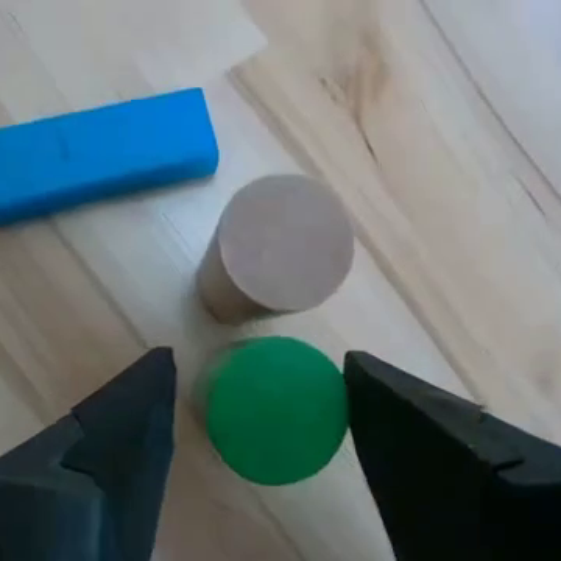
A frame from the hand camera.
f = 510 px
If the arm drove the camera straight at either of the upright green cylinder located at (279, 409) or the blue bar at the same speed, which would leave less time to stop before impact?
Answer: the upright green cylinder
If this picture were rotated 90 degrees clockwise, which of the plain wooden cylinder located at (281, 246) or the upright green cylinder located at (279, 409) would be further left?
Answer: the upright green cylinder
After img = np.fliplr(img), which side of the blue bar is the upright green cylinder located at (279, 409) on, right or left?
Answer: left
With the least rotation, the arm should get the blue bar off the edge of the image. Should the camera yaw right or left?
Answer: right
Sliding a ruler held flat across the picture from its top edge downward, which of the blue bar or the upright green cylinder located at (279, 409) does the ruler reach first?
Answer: the blue bar
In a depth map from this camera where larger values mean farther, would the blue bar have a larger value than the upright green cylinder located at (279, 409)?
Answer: yes
